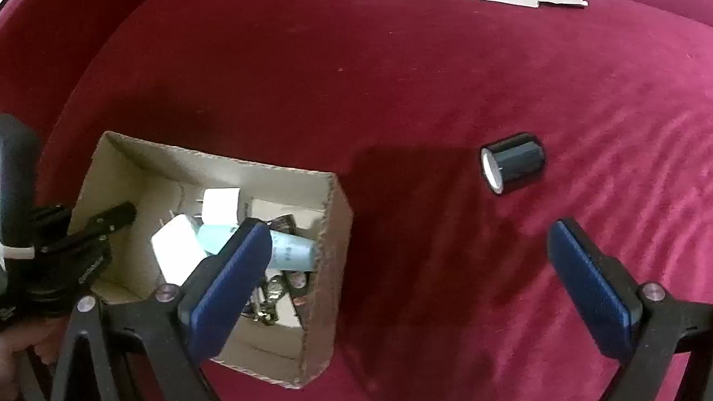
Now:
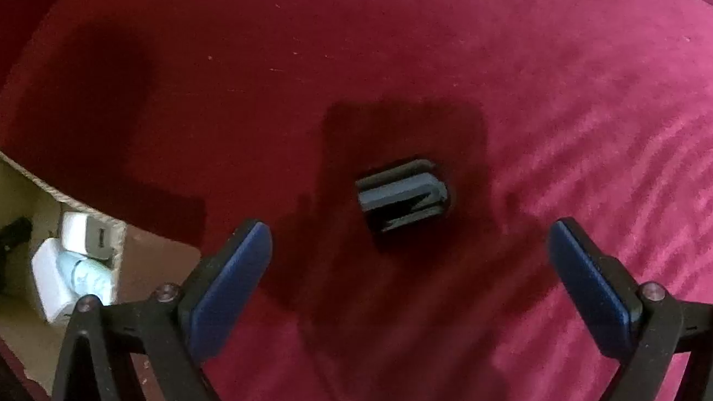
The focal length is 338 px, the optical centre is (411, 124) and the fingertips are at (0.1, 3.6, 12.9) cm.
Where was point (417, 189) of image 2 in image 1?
[522, 155]
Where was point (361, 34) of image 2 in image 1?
[461, 56]
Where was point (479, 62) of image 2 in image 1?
[545, 76]
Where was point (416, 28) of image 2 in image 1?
[498, 52]
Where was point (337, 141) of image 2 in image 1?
[446, 132]
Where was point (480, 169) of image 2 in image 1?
[547, 150]
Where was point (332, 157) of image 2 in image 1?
[442, 144]
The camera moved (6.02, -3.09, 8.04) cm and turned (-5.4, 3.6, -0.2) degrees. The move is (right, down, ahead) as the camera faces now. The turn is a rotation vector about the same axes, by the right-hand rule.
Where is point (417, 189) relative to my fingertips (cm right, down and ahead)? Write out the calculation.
Same point in image 1: (522, 155)
Lens distortion: too large to triangulate
Depth by eye ≈ 14.1 cm
Right of the camera = (x - centre x) · depth / focal length = (417 - 411) · 14.1 / 338 = 0.3 cm
Down from the camera = (y - centre y) · depth / focal length = (189 - 124) · 14.1 / 338 = 2.7 cm
Offset = (right, down, depth) - fingertips = (0.3, 2.7, 14.1) - (0.1, 3.6, 12.9) = (0.2, -0.9, 1.2) cm
Would the fingertips close on that exact spot? maybe
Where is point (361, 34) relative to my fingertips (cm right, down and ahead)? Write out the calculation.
Same point in image 1: (461, 56)
Lens distortion: small
Corrected for the turn = (461, 56) rotated by (5.4, -3.6, 0.2) degrees = (441, 23)
Parallax in x = 441 - 361 = 80 px
Pixels from centre = 441 - 411 = 30 px
Depth = (focal length · move right - pixels from centre · move ahead) / parallax = (338 · 6.02 - 30 · 8.04) / 80 = (2034.76 - 241.2) / 80 = 1793.56 / 80 = 22.4 cm
Right of the camera ≈ -3.4 cm
Down from the camera ≈ -6.1 cm
Offset = (right, down, depth) - fingertips = (-3.4, -6.1, 22.4) - (0.1, 3.6, 12.9) = (-3.5, -9.7, 9.5) cm
Would the fingertips close on that exact spot? no
